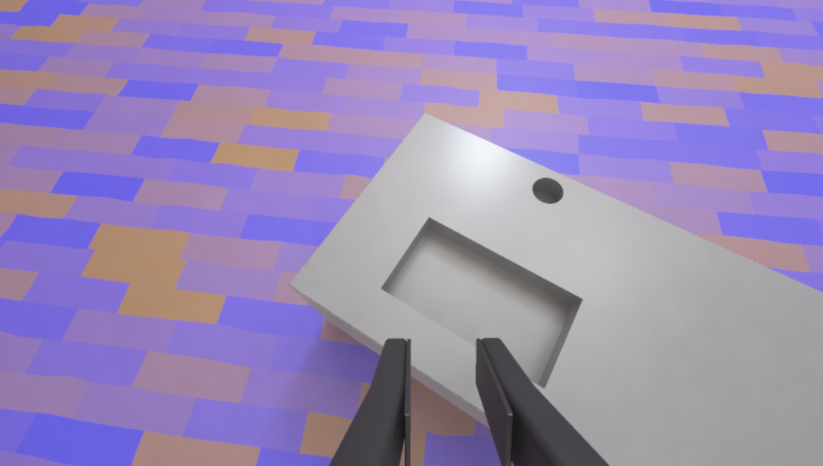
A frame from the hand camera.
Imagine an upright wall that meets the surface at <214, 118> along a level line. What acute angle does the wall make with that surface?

Roughly 90 deg

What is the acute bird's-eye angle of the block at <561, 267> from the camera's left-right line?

Roughly 32 deg

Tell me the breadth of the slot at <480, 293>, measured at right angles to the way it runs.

Roughly 4 centimeters

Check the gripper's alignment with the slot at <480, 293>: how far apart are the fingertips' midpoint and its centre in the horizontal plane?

Roughly 4 centimeters

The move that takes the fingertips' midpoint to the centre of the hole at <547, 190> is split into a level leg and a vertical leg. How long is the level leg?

Roughly 10 centimeters

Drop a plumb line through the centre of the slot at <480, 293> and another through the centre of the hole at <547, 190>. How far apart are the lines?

Roughly 7 centimeters

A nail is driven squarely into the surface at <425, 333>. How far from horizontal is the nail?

Roughly 90 deg

